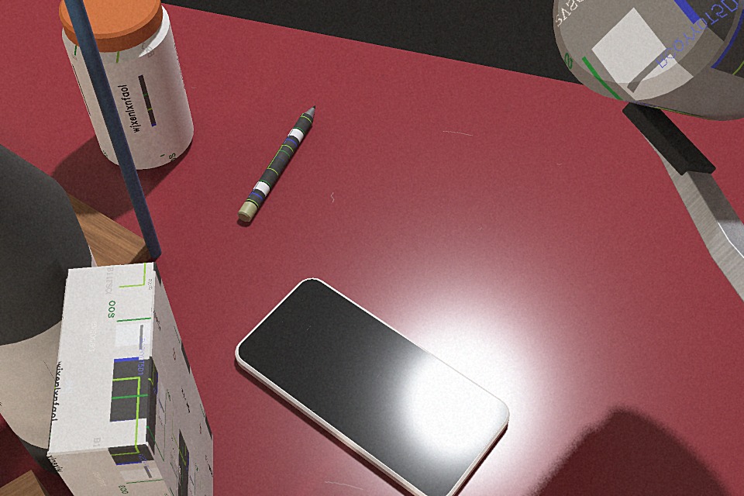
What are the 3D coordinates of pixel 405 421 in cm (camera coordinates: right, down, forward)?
(2.0, 10.1, 55.2)

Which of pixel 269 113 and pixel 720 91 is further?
pixel 269 113

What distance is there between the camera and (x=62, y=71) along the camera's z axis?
29.07 inches

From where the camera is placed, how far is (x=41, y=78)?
2.408 feet

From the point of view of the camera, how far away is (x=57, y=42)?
75.8cm

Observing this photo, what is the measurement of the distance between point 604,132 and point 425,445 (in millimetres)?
289

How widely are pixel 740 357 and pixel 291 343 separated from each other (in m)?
0.28

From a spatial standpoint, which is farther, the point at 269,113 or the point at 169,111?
the point at 269,113

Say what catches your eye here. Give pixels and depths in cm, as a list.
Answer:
- phone (374, 389): 56.4 cm
- pen (276, 166): 66.7 cm

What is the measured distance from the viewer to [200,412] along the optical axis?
0.51 m

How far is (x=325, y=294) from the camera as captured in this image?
1.981ft

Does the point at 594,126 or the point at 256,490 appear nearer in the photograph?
the point at 256,490

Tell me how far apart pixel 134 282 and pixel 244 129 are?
314 mm

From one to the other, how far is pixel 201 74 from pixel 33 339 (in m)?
0.36

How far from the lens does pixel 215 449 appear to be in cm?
55.1

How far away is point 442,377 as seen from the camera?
56.9 cm

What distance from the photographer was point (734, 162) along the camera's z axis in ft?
2.23

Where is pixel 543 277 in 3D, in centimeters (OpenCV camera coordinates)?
(11.3, 1.9, 62.1)
